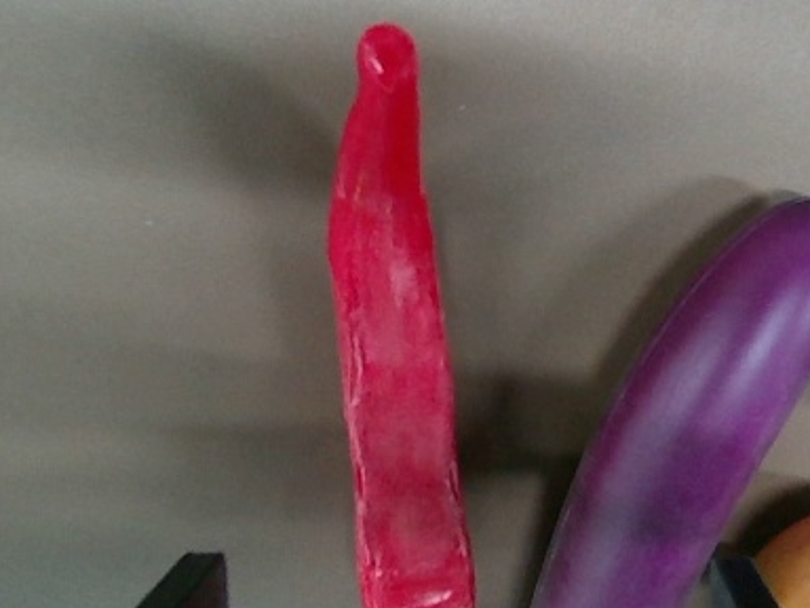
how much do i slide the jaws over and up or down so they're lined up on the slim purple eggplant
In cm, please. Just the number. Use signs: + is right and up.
(+5, +1)

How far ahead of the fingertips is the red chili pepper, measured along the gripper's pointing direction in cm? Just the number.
3

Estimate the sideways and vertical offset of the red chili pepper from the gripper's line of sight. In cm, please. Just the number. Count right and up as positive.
(-2, +3)

